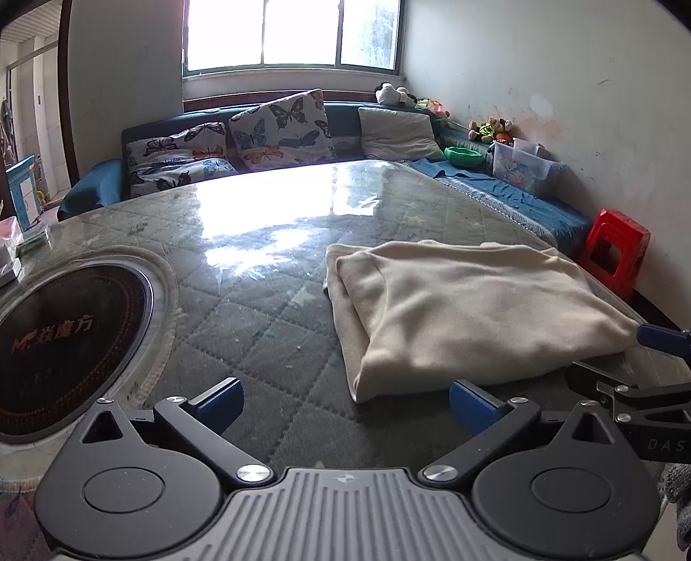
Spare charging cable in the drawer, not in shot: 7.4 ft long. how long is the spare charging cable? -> The spare charging cable is 7.4 ft long.
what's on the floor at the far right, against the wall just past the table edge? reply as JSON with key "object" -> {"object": "red plastic stool"}
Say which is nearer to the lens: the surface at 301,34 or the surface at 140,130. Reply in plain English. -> The surface at 140,130 is closest.
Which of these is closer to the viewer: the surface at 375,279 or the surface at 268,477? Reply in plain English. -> That's the surface at 268,477.
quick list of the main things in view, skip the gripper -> table, folded cloth, sofa, cushions, stool, plastic bin, stuffed toys, window
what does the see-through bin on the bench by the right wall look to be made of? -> clear plastic
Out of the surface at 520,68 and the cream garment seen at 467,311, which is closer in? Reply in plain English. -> The nearer one is the cream garment seen at 467,311.
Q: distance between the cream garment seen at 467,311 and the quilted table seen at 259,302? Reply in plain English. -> I'd say 158 millimeters.
